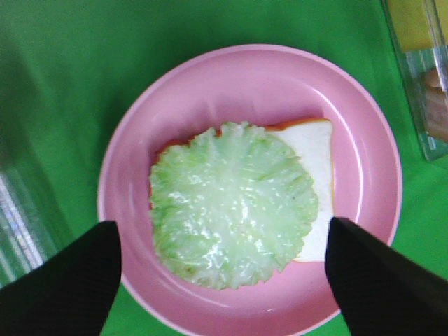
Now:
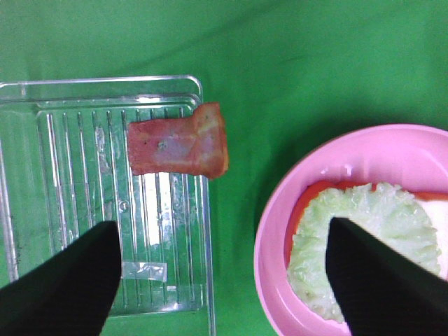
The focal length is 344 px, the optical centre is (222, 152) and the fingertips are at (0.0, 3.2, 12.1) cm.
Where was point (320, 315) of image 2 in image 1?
[210, 287]
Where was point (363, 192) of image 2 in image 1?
[209, 140]
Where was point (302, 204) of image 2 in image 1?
[149, 173]
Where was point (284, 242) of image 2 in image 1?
[149, 221]
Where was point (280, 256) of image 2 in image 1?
[150, 238]
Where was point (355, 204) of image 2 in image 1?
[205, 156]
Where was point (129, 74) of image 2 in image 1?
out of view
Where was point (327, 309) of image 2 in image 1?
[216, 279]
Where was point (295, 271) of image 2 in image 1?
[165, 249]
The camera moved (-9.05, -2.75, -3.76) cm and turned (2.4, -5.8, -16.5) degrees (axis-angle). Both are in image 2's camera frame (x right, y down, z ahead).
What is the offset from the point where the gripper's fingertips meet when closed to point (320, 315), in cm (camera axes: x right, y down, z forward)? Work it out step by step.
In image 1: (210, 287)
Lens distortion: small
Without the rotation = (210, 287) rotated by (-2.4, 5.8, 16.5) degrees = (204, 299)
Parallax in x = 204 − 320 = -116 px
Pixels from centre = 204 − 222 = -18 px
Depth = (focal length × move right − pixels from centre × move ahead) ÷ parallax = (344 × (-9.05) − (-18) × (-3.76)) ÷ (-116) = (-3113.2 − 67.68) ÷ (-116) = -3180.88 ÷ (-116) = 27.4 cm
Right of the camera ≈ 7.7 cm
Down from the camera ≈ 12.8 cm
From the fingertips = (right, down, depth) − fingertips = (7.7, 12.8, 27.4) − (0.0, 3.2, 12.1) = (7.7, 9.6, 15.3) cm
Is that point where the fingertips would close? no
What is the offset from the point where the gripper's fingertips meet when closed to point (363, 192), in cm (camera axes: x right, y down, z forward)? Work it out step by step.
In image 1: (209, 140)
Lens distortion: small
Without the rotation = (209, 140) rotated by (-2.4, 5.8, 16.5) degrees = (245, 156)
Parallax in x = 245 − 363 = -118 px
Pixels from centre = 245 − 222 = 23 px
Depth = (focal length × move right − pixels from centre × move ahead) ÷ parallax = (344 × (-9.05) − 23 × (-3.76)) ÷ (-118) = (-3113.2 − (-86.48)) ÷ (-118) = -3026.72 ÷ (-118) = 25.7 cm
Right of the camera = (x − centre x) × depth ÷ focal length = (363 − 222) × 25.7 ÷ 344 = 10.5 cm
Down from the camera = (y − centre y) × depth ÷ focal length = (192 − 152) × 25.7 ÷ 344 = 3.0 cm
From the fingertips = (right, down, depth) − fingertips = (10.5, 3.0, 25.7) − (0.0, 3.2, 12.1) = (10.5, -0.2, 13.6) cm
Is that point where the fingertips would close? no
